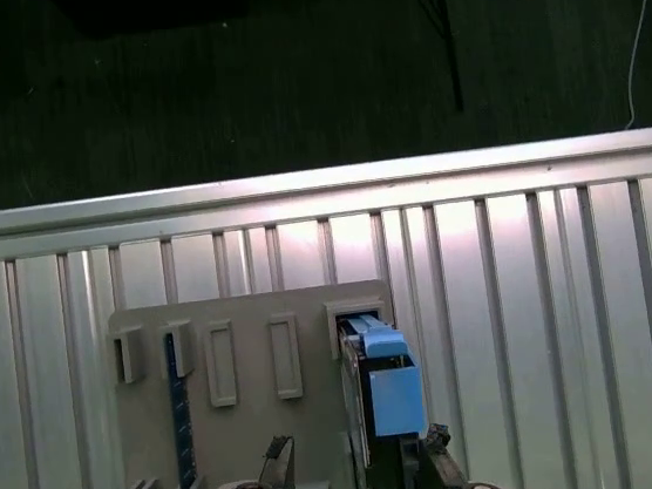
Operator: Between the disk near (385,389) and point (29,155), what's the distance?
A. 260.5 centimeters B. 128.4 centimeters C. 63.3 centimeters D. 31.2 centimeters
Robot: B.
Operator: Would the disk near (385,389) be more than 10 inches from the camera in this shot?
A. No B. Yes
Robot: A.
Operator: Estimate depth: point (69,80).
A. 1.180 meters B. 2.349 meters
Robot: A.
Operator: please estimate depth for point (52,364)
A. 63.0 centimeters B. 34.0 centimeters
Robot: B.
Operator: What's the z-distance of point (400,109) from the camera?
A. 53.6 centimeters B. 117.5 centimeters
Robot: B.
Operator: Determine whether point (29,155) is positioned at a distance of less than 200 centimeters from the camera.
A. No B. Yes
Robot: B.
